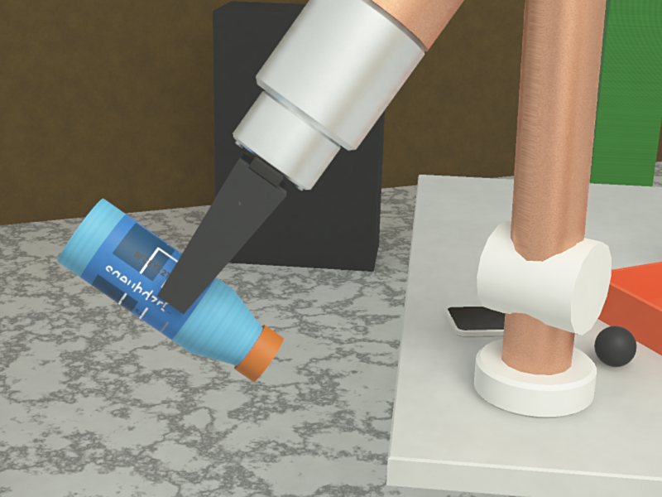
Give the 3D distance separating the ball at 615,346 and the bottle at 141,277. [metres]
Answer: It's about 0.65 m.
Can you tell how far the bottle at 141,277 is from the camera (metres)?
Answer: The bottle at 141,277 sits about 0.55 m away.
How far back is pixel 271,243 relative to pixel 185,354, as seen by the camera (metres)?
Answer: It's 0.69 m deeper.
Is the ball at 615,346 at less than 0.5 m from the camera? (yes/no)
Answer: No.
Is pixel 91,221 in excess of 0.2 m from the lens? (yes/no)
Answer: Yes.
